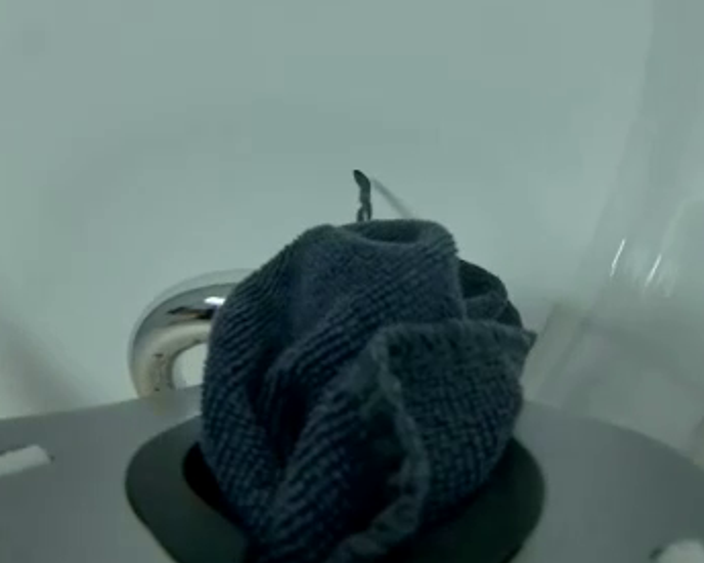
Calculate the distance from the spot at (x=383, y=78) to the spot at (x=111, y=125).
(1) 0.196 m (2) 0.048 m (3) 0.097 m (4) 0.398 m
1

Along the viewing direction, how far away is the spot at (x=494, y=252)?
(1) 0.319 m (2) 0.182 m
2

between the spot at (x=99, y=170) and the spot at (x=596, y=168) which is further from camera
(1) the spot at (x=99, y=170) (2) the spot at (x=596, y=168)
1

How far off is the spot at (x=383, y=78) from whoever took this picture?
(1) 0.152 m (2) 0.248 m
1

